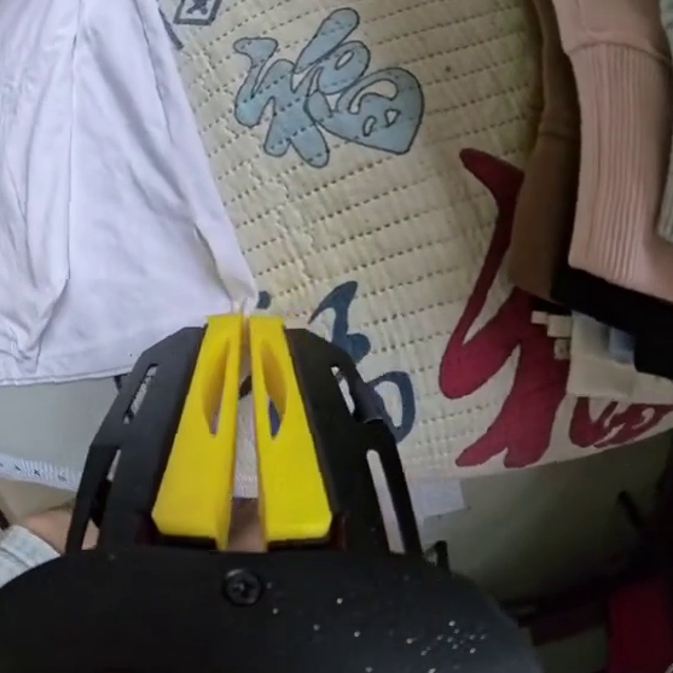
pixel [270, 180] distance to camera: 20.6cm
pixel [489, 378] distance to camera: 22.5cm
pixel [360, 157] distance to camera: 19.3cm
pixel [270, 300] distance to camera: 23.0cm
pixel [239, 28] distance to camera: 17.1cm
